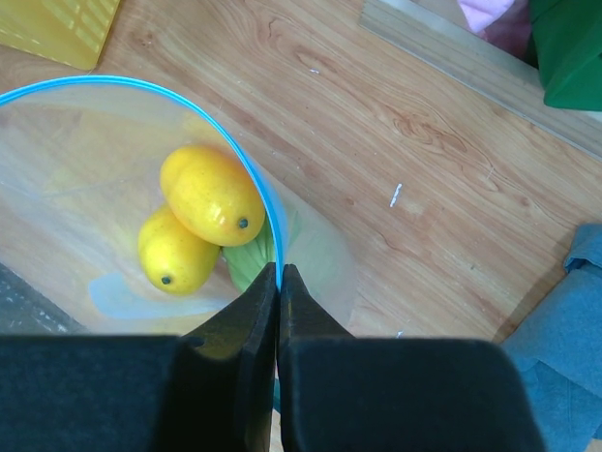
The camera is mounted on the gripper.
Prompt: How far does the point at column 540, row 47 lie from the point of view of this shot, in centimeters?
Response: 32 centimeters

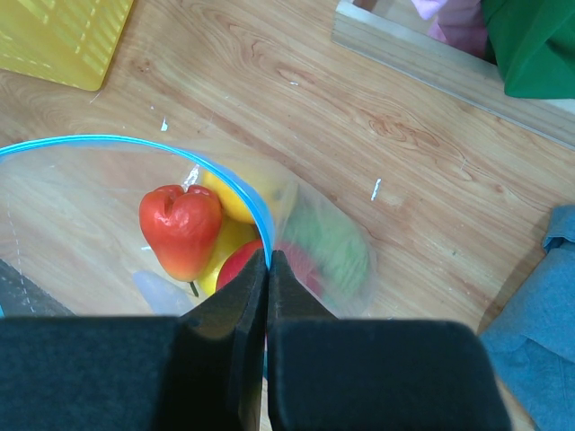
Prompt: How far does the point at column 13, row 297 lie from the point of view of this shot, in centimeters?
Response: 38 centimeters

